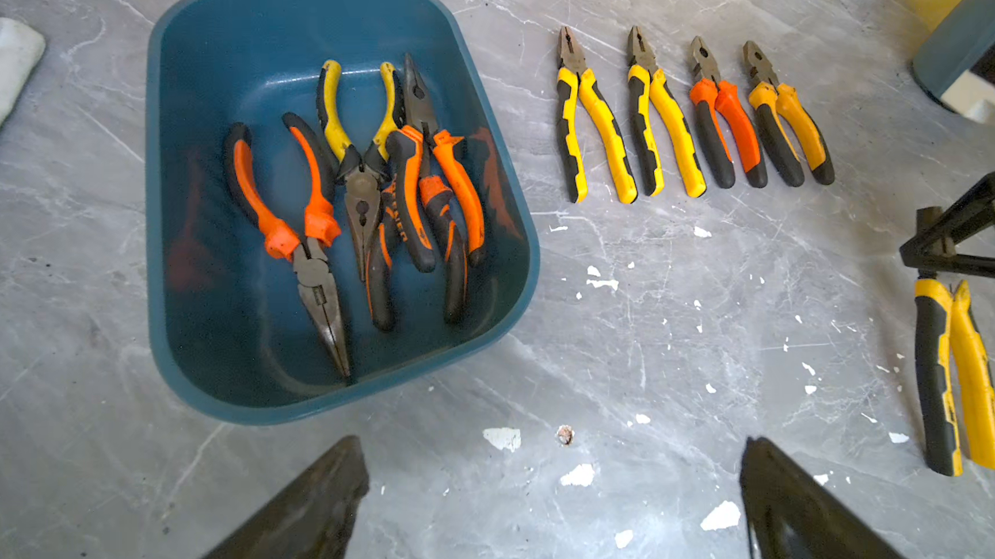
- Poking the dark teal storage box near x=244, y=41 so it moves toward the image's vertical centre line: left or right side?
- Left.
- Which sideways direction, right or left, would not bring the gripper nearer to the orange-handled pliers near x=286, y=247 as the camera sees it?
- Right.
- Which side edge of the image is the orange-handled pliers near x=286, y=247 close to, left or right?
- Left.
